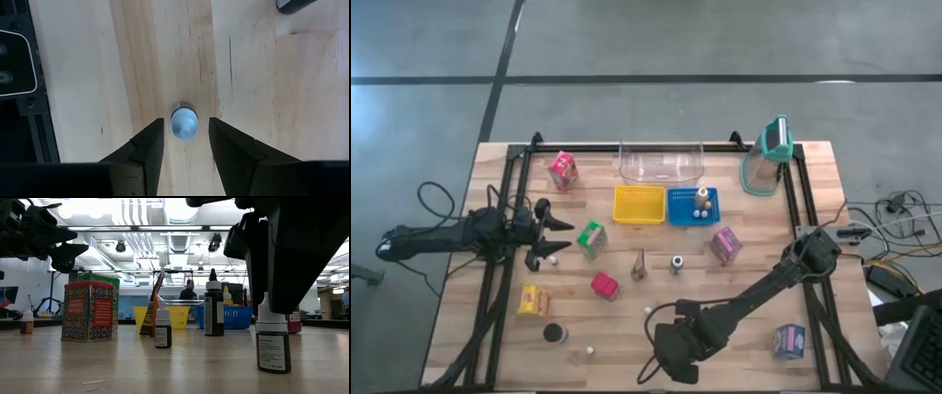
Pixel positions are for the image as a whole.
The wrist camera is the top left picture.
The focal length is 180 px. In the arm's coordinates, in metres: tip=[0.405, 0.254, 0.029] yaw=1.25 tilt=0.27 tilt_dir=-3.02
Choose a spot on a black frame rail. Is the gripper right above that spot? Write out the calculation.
Black frame rail: at (39, 103)
Spot straight below the gripper: (190, 127)
Error right in the picture ≈ -0.122 m
Error up in the picture ≈ 0.009 m
Picture right, in the arm's axes = (cos(yaw), sin(yaw)) = (cos(1.25), sin(1.25)) = (0.315, 0.949)
Picture up, in the arm's axes = (-sin(yaw), cos(yaw)) = (-0.949, 0.315)
Move = error right × picture right + error up × picture up = -0.122 × (0.315, 0.949) + 0.009 × (-0.949, 0.315) = (-0.047, -0.113) m
New position = tip + move = (0.405, 0.254) + (-0.047, -0.113) = (0.358, 0.141) m
Distance to move = √((-0.047)² + (-0.113)²) = 0.122 m
Lined up (within 0.02 m)? 0.122 ≥ 0.02, so no
